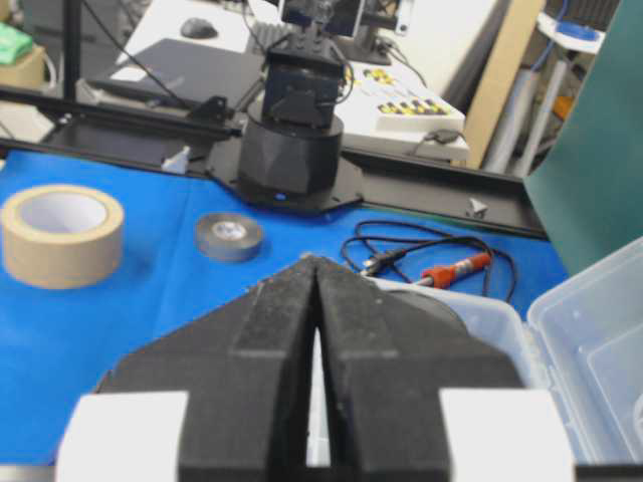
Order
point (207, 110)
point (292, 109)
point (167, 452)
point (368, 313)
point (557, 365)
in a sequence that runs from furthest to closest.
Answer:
point (207, 110) > point (292, 109) > point (557, 365) > point (368, 313) > point (167, 452)

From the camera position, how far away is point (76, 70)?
94.1cm

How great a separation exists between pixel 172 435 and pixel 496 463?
0.04 meters

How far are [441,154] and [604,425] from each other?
0.69 meters

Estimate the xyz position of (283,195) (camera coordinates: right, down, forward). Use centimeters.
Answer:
(-3.9, -6.5, 76.5)

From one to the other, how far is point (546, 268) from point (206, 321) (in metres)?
0.65

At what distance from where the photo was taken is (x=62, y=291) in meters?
0.58

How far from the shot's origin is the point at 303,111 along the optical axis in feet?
2.40

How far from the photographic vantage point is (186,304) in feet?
1.91

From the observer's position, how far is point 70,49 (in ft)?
3.05

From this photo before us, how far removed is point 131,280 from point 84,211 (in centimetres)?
8.5

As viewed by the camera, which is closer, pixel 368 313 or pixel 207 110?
pixel 368 313

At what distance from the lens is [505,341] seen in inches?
19.43

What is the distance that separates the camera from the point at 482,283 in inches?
26.35

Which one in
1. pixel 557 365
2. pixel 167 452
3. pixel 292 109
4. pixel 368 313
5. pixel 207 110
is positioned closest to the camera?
pixel 167 452

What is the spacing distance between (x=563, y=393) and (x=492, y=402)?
41.9 centimetres

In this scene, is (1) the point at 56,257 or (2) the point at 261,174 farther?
(2) the point at 261,174

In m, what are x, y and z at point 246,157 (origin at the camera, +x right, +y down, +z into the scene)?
(-0.084, -0.111, 0.775)

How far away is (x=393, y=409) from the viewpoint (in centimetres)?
8.3

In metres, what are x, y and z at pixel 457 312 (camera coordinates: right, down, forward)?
(0.107, 0.048, 0.500)

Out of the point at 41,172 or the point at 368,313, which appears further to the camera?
the point at 41,172

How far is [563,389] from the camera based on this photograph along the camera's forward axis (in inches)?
18.40

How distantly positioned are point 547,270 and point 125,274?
0.44m
